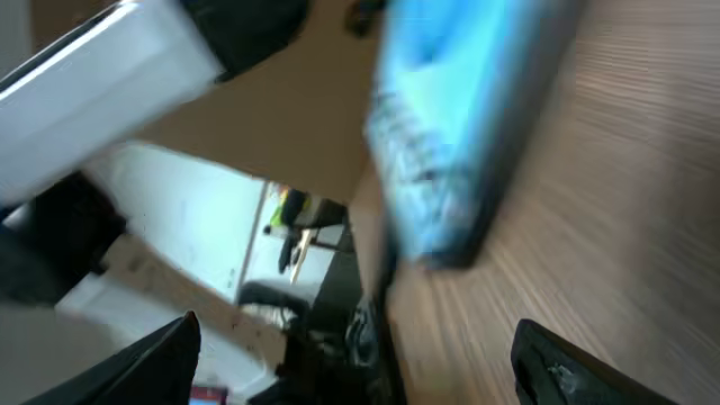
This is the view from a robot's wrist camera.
1. Which is nearer to us in this shot, the surface at x=96, y=287 or the surface at x=699, y=386?
the surface at x=699, y=386
2. Estimate the camera's range to the surface at x=534, y=297.
~27.2 centimetres
3. Range to the surface at x=84, y=70?
~19.8 centimetres
